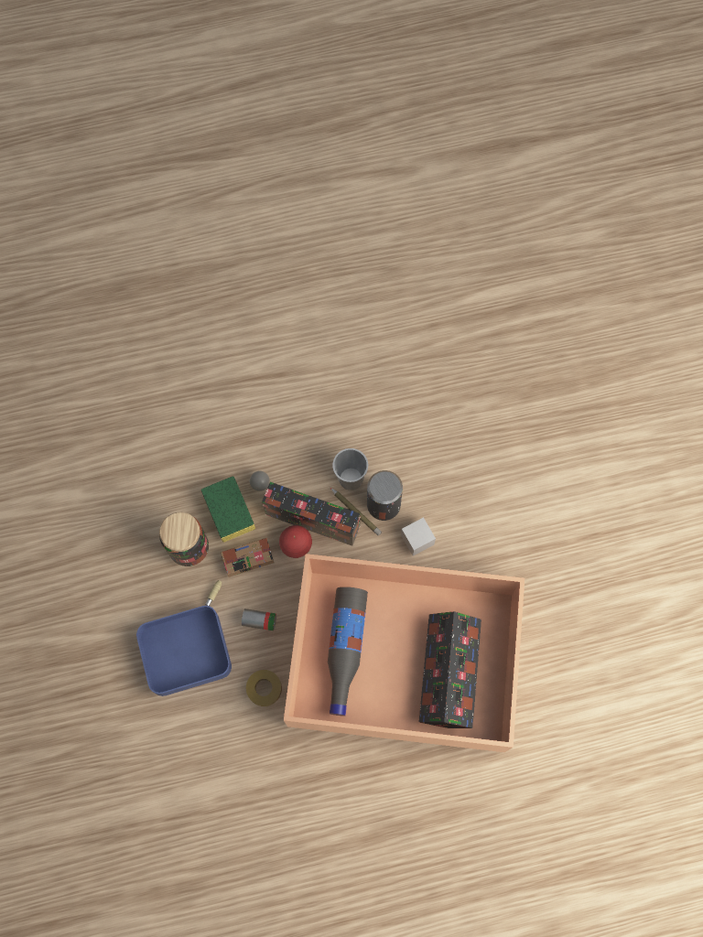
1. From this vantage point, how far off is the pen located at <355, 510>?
7.1 feet
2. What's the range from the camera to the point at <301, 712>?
6.7 feet
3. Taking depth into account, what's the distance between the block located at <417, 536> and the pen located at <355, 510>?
0.5 feet
